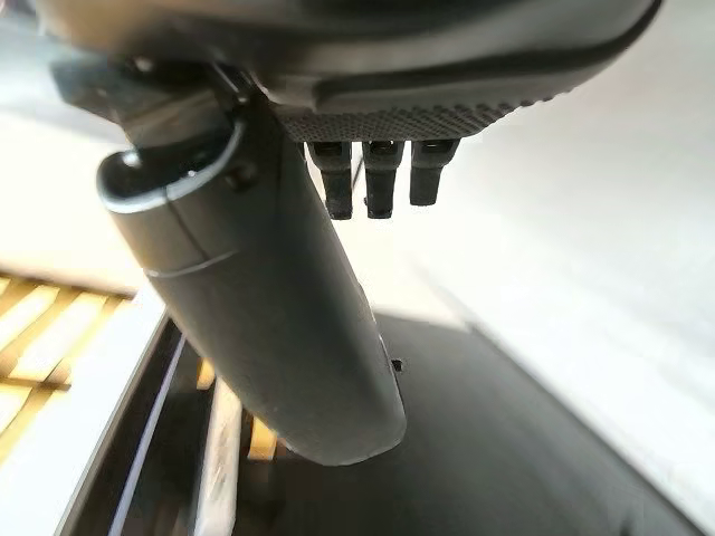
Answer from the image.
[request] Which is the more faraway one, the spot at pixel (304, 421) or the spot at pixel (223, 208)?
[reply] the spot at pixel (304, 421)
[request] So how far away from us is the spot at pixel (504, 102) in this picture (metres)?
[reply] about 0.064m
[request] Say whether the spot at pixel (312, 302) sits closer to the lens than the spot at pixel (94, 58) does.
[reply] nope
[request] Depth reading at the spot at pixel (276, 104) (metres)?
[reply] about 0.058m
